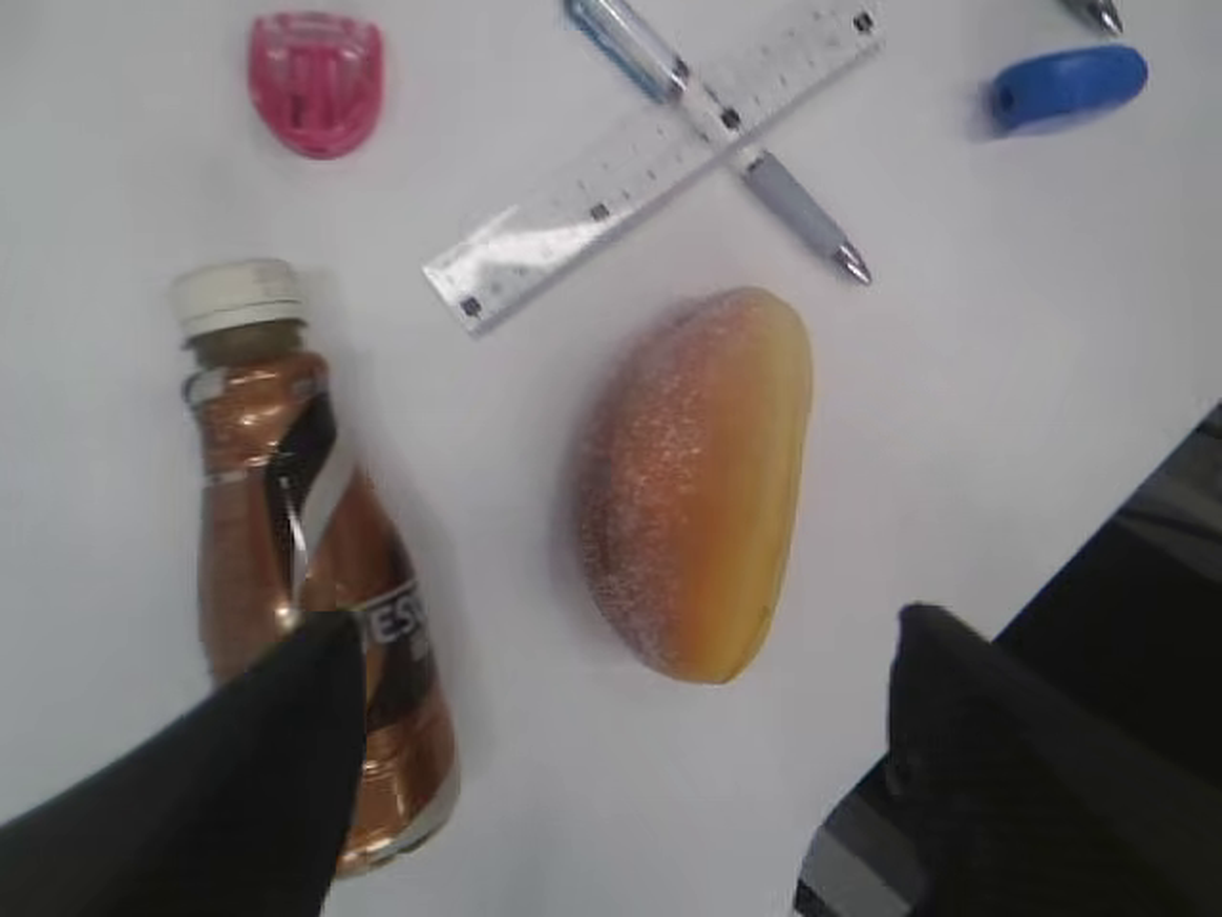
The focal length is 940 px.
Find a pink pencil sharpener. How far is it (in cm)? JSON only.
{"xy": [316, 62], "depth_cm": 27.2}
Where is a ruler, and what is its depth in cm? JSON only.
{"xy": [652, 157], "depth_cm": 29.4}
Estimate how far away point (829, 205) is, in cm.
30.8
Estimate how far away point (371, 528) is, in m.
0.255
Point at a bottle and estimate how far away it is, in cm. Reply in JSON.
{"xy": [298, 539], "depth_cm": 24.1}
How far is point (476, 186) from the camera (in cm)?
29.4
